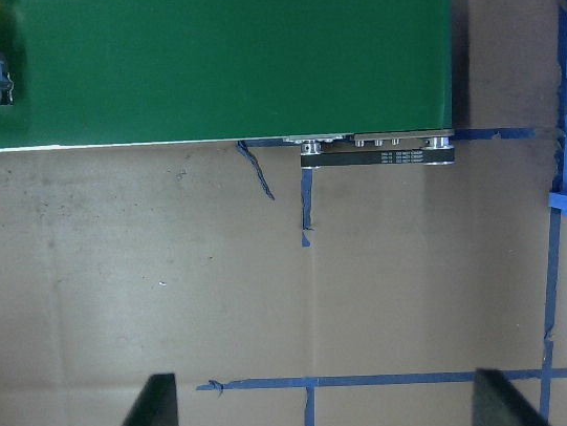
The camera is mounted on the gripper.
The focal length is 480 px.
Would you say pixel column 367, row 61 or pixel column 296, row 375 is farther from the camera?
pixel column 296, row 375
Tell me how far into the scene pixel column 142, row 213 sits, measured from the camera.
0.458m
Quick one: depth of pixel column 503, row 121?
0.441m
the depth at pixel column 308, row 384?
0.483m
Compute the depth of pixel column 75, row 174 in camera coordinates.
0.453m
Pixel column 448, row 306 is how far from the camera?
0.470m
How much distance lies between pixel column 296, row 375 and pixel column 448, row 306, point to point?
0.163m
